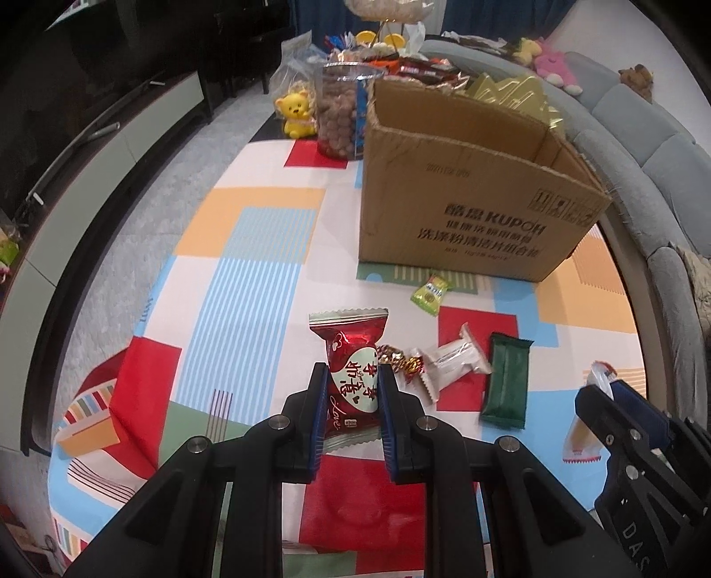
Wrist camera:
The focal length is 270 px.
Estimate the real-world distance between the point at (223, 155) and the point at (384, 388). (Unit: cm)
Estimated: 136.3 cm.
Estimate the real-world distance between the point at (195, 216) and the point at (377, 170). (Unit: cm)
Estimated: 27.9 cm.
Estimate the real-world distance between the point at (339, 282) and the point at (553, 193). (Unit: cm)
Estimated: 22.0 cm.
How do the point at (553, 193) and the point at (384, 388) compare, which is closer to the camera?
It looks like the point at (384, 388) is nearer.
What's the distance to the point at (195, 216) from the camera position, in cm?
It's 32.2 cm away.
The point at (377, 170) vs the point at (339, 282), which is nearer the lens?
The point at (377, 170) is closer to the camera.
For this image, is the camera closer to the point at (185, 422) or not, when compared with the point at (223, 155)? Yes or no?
Yes.
